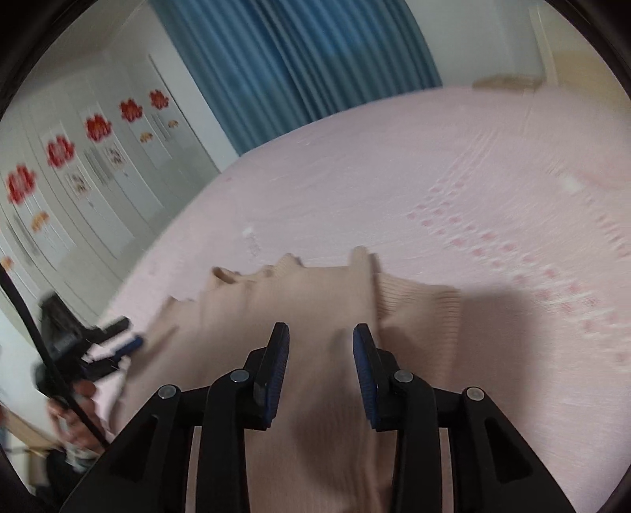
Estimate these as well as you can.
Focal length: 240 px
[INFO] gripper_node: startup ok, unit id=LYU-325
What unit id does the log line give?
The unit id is LYU-325.
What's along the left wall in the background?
It's a row of white cabinet doors with red flower-like decorations on them.
Please compute the straight-line distance between point column 144, row 194 and point column 217, row 457. Give it in cm. Round it.
204
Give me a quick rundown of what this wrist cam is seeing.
Two black gripper fingers are in front of a beige ribbed garment lying on a pale pink bedspread. Behind it are a blue curtain and white cabinets with red decorations. At the left edge, a hand is holding another black device.
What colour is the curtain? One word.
Blue
What is the true 3D distance from the pink bedspread @ column 454, row 178 to the point @ column 422, row 304 (cm)? Round it.
22
